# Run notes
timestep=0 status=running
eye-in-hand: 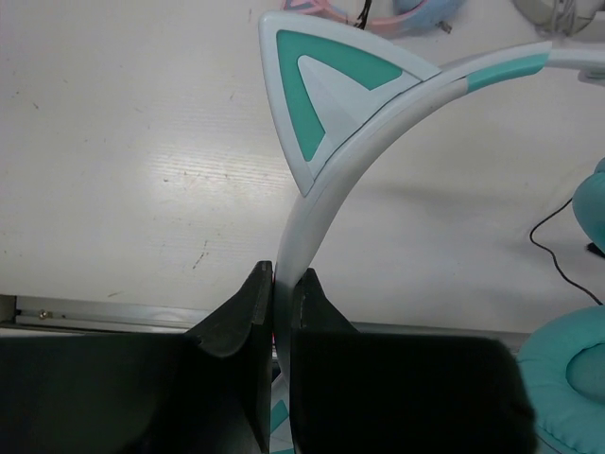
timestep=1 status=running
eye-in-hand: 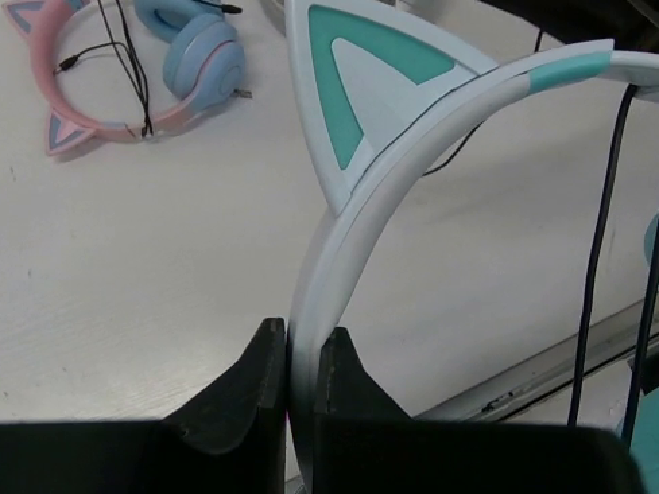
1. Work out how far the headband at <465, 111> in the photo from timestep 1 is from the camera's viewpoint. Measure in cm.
11.3 cm.
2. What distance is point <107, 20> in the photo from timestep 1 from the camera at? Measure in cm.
57.6 cm.
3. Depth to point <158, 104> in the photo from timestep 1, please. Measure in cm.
55.6 cm.
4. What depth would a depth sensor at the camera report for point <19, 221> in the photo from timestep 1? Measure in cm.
50.1 cm.
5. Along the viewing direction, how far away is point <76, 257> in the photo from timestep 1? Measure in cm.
49.9 cm.
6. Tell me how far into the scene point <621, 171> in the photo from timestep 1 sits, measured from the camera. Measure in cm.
63.2 cm.
